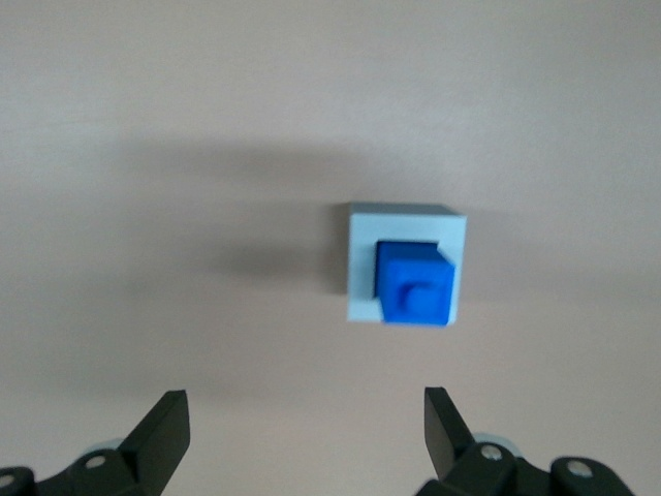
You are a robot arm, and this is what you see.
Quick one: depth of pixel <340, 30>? About 35.4 cm
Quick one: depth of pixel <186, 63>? About 36.2 cm
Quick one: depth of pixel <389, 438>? About 45.0 cm
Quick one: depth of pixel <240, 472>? About 46.4 cm
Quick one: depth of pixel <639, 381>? About 42.8 cm
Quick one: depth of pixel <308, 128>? About 37.4 cm
